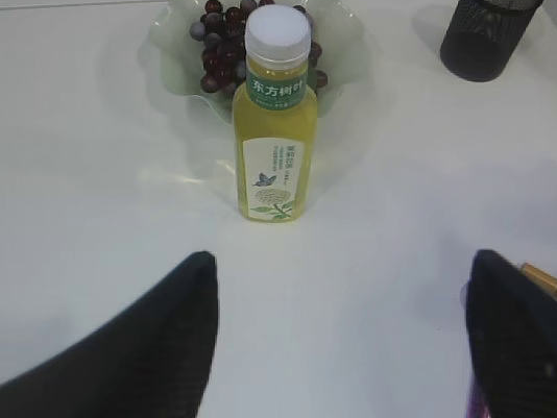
Which object has the smaller footprint in reality, the white cap at 276,27 or the bottle? Answer: white cap
in the picture, is the white cap at 276,27 down or up relative to the bottle? Answer: up
